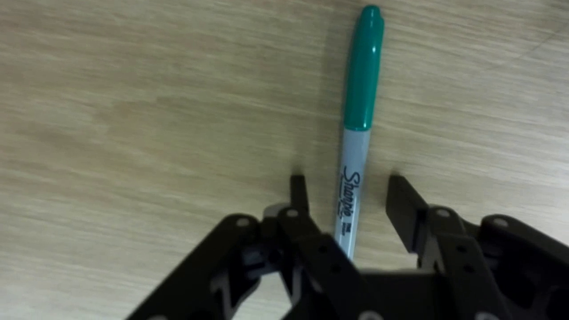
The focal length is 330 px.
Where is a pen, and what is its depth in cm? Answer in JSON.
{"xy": [368, 34], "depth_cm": 13.1}
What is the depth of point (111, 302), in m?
0.191
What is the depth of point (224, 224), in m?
0.117
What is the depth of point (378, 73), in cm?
13.9
